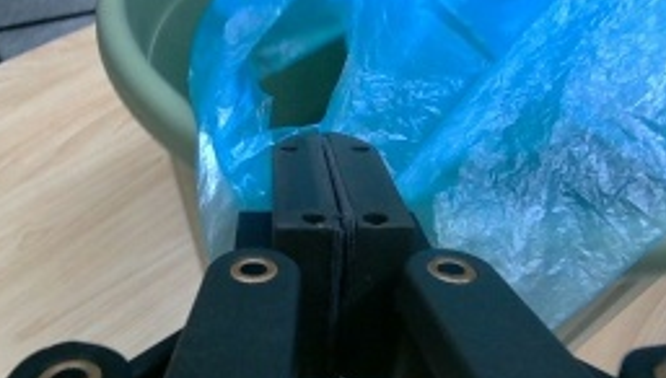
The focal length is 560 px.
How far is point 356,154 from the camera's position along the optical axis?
0.103 m

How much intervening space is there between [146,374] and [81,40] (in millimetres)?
486

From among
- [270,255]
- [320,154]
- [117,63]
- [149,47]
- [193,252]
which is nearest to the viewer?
[270,255]

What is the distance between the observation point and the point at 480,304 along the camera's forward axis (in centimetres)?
6.8

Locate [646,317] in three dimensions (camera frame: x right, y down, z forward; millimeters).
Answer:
(172, 71, 337)

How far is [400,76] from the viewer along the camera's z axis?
14.2 centimetres

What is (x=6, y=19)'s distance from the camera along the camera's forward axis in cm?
147.9

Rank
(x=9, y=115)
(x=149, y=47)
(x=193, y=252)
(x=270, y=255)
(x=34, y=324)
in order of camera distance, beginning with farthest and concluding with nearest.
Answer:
1. (x=9, y=115)
2. (x=193, y=252)
3. (x=34, y=324)
4. (x=149, y=47)
5. (x=270, y=255)

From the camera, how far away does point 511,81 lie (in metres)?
0.128

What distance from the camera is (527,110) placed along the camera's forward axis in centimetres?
12.5

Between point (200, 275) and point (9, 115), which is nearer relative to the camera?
point (200, 275)

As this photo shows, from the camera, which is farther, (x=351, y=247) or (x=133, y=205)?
(x=133, y=205)

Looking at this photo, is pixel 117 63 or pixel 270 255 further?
pixel 117 63

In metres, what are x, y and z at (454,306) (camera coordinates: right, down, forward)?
(0.014, 0.013, 0.067)

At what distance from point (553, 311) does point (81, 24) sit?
168.3cm

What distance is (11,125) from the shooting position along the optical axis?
0.393 meters

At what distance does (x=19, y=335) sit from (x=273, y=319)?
0.929ft

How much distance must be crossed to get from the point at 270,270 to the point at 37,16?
68.54 inches

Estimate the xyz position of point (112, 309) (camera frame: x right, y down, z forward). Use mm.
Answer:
(-123, 67, 303)

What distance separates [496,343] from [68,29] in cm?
170.1

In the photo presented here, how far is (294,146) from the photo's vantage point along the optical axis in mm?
108

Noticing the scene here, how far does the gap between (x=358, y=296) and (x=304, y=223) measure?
0.013 meters

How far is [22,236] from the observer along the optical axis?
0.328 metres
